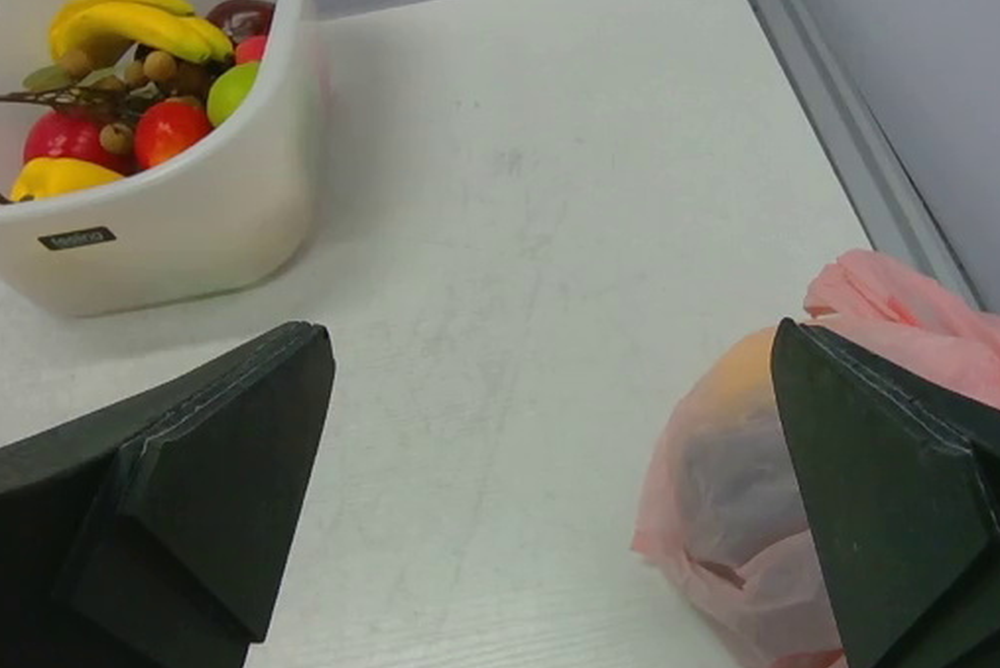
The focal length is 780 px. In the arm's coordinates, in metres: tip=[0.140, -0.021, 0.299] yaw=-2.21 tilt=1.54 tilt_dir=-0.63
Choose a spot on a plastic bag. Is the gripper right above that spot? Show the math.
Plastic bag: at (723, 527)
Where the gripper would land: (626, 642)
Gap right in the image ≈ 0.051 m
Gap up in the image ≈ 0.037 m
Image right, in the arm's axes = (cos(yaw), sin(yaw)) = (cos(-2.21), sin(-2.21)) = (-0.597, -0.803)
Image up, in the arm's axes = (-sin(yaw), cos(yaw)) = (0.803, -0.597)
Move = gap right × image right + gap up × image up = 0.051 × (-0.597, -0.803) + 0.037 × (0.803, -0.597) = (-0.001, -0.063) m
New position = tip + move = (0.140, -0.021) + (-0.001, -0.063) = (0.139, -0.084) m
Length of the move = √((-0.001)² + (-0.063)²) = 0.063 m
Lined up (within 0.02 m)? 0.063 ≥ 0.02, so no
